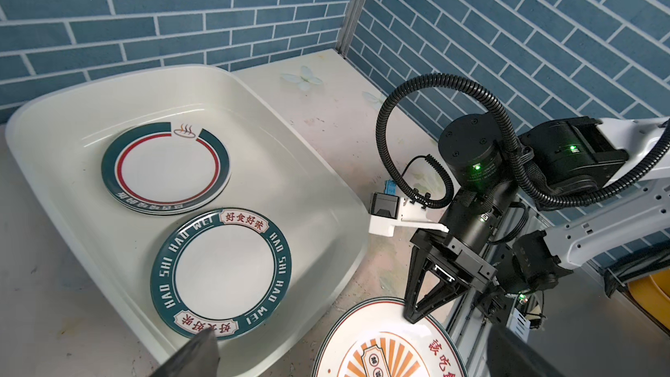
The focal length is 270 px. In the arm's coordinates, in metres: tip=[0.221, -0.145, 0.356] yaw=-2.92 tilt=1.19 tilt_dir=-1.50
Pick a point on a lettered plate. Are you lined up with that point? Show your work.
Lettered plate: pixel (384, 358)
Where the gripper would land if it went straight down: below the image
Gap right in the image ≈ 0.121 m
Gap up in the image ≈ 0.031 m
Image right, in the arm's axes = (cos(yaw), sin(yaw)) = (cos(-2.92), sin(-2.92)) = (-0.976, -0.220)
Image up, in the arm's axes = (-sin(yaw), cos(yaw)) = (0.220, -0.976)
Move = gap right × image right + gap up × image up = 0.121 × (-0.976, -0.220) + 0.031 × (0.220, -0.976) = (-0.111, -0.057) m
Target = tip + move = (0.221, -0.145) + (-0.111, -0.057) = (0.110, -0.202) m
Distance to move = √((-0.111)² + (-0.057)²) = 0.125 m
Lined up (within 0.02 m)? 0.125 ≥ 0.02, so no
